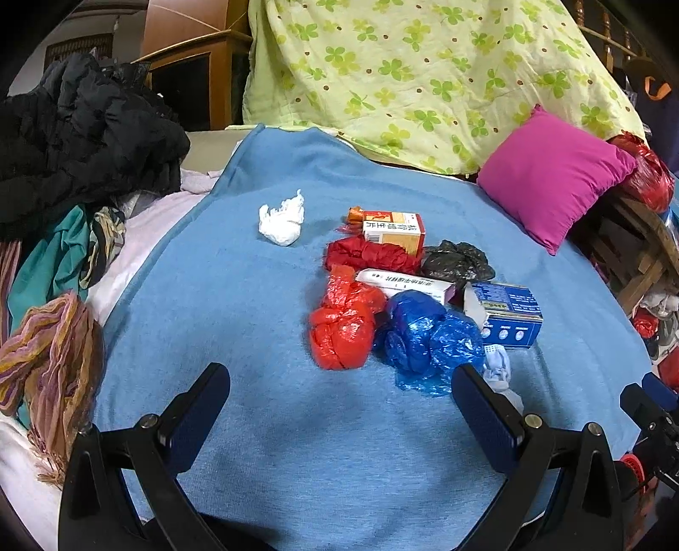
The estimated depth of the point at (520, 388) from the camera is 210mm.
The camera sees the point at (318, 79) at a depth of 647mm.
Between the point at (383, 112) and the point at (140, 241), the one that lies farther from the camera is the point at (383, 112).
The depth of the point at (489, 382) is 198mm.
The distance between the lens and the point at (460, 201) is 533mm.
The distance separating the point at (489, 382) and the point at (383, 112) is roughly 890mm.
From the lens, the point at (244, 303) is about 269mm away.
